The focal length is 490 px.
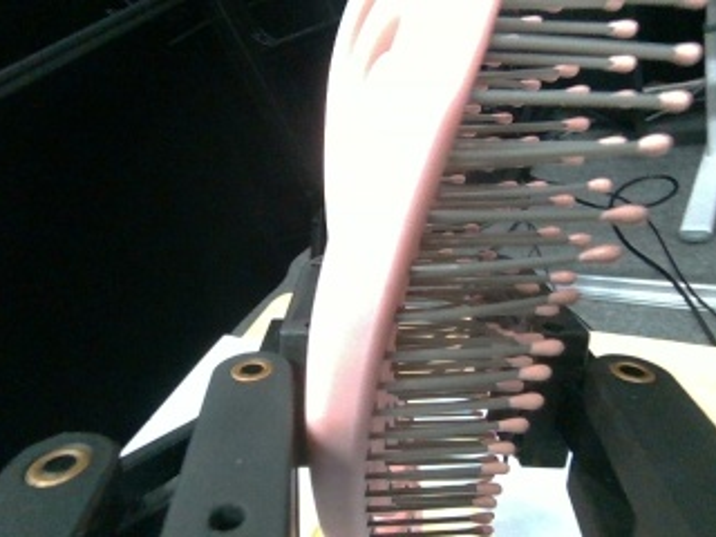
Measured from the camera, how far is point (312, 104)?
1386 mm

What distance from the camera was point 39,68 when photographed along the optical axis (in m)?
0.959

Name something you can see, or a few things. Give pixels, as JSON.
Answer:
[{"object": "bristles", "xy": [515, 224]}]

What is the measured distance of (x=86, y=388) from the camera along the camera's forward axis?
1.074 meters

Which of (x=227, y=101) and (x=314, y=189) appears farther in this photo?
(x=314, y=189)

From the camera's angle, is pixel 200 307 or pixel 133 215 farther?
pixel 200 307

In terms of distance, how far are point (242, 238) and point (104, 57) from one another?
544mm

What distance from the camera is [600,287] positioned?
122.8 cm

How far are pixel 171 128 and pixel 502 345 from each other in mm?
1247

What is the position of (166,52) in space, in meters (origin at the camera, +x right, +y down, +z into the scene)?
(-0.448, -0.507, 1.139)

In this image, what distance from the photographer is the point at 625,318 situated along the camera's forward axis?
114.1cm

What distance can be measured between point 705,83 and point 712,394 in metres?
1.315

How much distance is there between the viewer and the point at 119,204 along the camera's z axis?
110.1 cm

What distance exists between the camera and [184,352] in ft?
4.138

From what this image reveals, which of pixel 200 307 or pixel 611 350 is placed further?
pixel 200 307

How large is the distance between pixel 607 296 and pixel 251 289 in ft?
3.139

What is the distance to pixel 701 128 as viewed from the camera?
1.509 m

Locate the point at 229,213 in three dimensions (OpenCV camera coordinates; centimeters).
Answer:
(-35.0, -15.0, 133.1)
